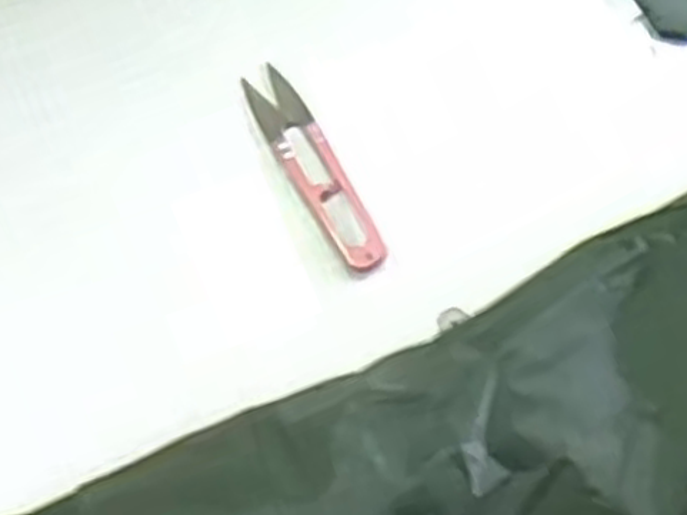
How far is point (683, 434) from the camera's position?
0.320 meters

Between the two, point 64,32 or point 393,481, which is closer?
point 393,481

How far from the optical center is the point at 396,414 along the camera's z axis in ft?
1.075

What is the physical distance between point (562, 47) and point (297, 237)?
0.484ft

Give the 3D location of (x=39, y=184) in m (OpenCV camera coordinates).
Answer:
(-0.134, -0.032, 0.436)

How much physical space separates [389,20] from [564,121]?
92 mm

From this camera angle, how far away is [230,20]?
0.451 metres

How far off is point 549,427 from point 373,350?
102 millimetres

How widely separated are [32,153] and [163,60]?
0.235 feet

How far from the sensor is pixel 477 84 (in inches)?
17.06

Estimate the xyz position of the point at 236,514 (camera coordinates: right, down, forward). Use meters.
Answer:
(-0.035, 0.085, 0.326)

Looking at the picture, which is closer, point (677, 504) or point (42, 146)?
point (677, 504)

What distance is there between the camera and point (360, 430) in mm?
328

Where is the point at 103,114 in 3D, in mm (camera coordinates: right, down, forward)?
(-108, -64, 443)

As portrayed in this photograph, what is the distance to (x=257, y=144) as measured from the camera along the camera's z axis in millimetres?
432

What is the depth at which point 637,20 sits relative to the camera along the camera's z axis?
445mm

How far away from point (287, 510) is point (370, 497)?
2.7 cm

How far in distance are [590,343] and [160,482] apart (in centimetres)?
15.4

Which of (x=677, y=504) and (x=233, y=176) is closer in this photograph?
(x=677, y=504)

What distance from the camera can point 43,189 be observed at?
0.435 metres

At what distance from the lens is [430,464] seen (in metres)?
0.321
